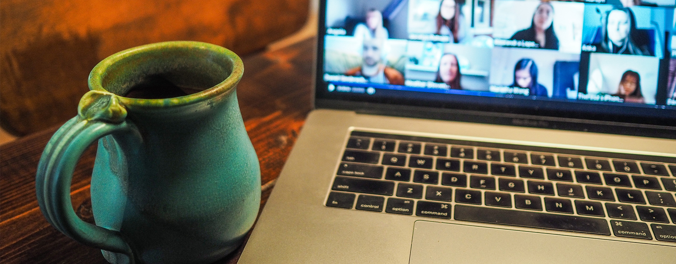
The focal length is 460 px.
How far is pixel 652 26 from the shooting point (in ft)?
1.52

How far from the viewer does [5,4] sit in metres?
0.68

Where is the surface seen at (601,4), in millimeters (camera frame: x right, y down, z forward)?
(269, -130, 467)

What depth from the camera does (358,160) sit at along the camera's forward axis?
0.45m

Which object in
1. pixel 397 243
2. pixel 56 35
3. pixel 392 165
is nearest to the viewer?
pixel 397 243

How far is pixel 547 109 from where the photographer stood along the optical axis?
49 centimetres

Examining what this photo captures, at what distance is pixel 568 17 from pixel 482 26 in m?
0.09

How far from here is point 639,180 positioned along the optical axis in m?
0.42

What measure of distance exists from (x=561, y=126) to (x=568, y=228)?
0.52 ft

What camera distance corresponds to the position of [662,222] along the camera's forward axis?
1.23 ft

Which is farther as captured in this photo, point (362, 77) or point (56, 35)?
point (56, 35)

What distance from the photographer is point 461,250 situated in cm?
35

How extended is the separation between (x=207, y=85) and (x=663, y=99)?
1.48ft

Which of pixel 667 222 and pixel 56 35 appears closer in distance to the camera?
pixel 667 222

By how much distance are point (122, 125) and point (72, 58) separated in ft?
2.08

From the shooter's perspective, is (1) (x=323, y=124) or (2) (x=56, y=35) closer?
(1) (x=323, y=124)

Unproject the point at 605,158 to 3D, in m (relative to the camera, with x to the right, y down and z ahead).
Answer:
(0.26, 0.03, 0.45)

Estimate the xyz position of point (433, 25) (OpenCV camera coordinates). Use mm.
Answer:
(103, -115, 495)

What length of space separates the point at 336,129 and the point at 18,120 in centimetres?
56

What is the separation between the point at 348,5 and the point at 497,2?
0.16m

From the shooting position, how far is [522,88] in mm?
493

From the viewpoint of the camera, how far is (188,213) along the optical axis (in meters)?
0.30

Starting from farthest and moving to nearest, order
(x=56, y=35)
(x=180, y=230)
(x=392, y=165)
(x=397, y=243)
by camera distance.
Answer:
1. (x=56, y=35)
2. (x=392, y=165)
3. (x=397, y=243)
4. (x=180, y=230)
